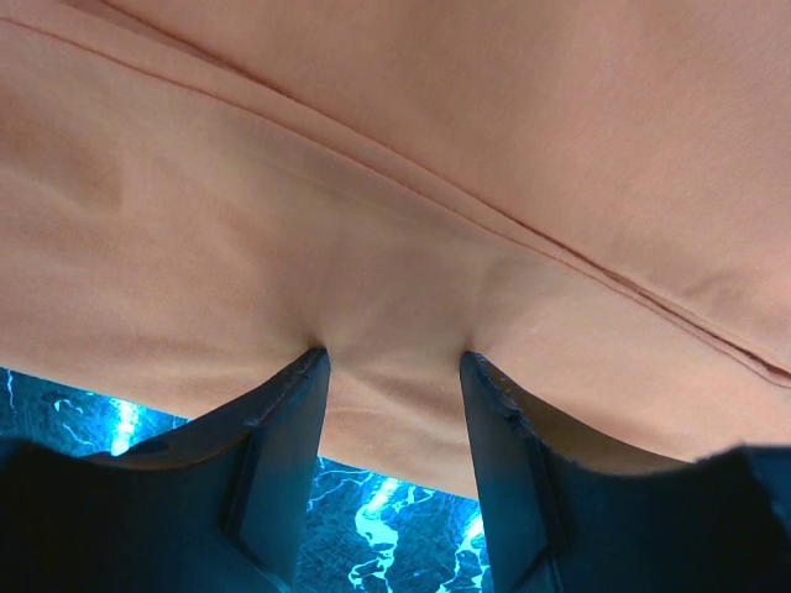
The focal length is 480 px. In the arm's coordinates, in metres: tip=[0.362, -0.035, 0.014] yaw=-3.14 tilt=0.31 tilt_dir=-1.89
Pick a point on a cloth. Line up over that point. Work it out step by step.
Cloth: pixel (399, 185)
Where the gripper would land: (391, 363)
Gap right in the picture ≈ 0.002 m
Gap up in the picture ≈ 0.055 m
Picture right, in the arm's axes = (cos(yaw), sin(yaw)) = (cos(-3.14), sin(-3.14)) = (-1.000, -0.002)
Picture up, in the arm's axes = (-sin(yaw), cos(yaw)) = (0.002, -1.000)
Move = gap right * picture right + gap up * picture up = 0.002 * (-1.000, -0.002) + 0.055 * (0.002, -1.000) = (-0.002, -0.055) m
Target = tip + move = (0.362, -0.035) + (-0.002, -0.055) = (0.360, -0.090) m
Distance to move = sqrt((-0.002)^2 + (-0.055)^2) = 0.055 m
Lined up to begin with (within 0.02 m)? 0.055 >= 0.02, so no
